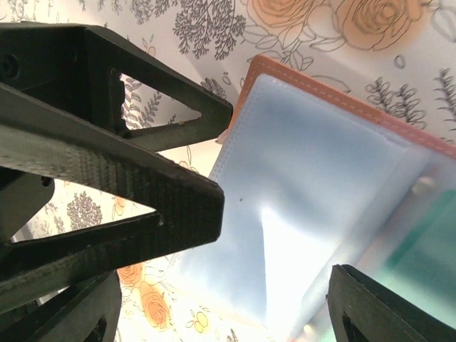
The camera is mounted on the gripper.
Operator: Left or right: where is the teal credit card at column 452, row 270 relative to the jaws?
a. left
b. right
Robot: b
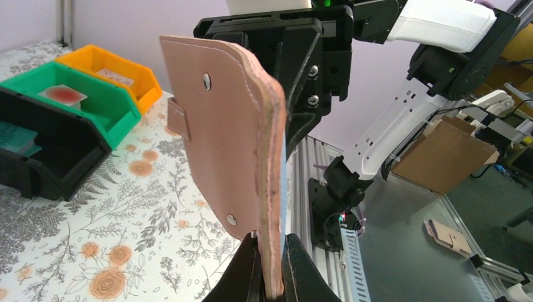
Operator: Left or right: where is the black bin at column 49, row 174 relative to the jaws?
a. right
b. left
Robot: b
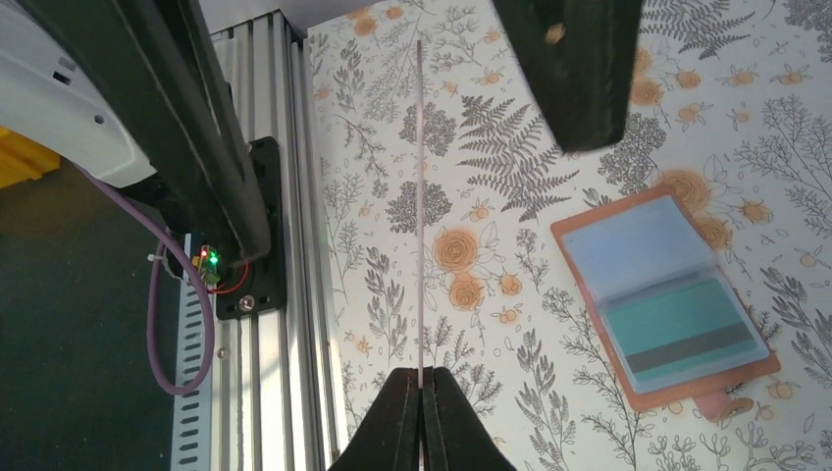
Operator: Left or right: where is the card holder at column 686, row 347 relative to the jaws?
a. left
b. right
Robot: b
